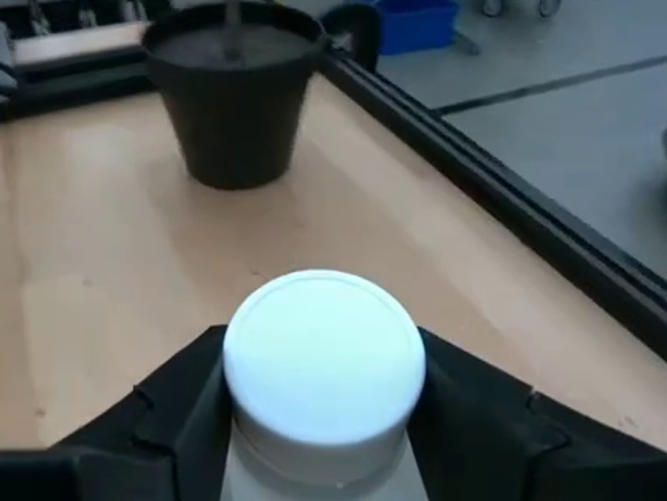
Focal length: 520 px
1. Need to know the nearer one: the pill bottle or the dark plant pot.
the pill bottle
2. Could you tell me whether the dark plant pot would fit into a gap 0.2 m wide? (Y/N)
Y
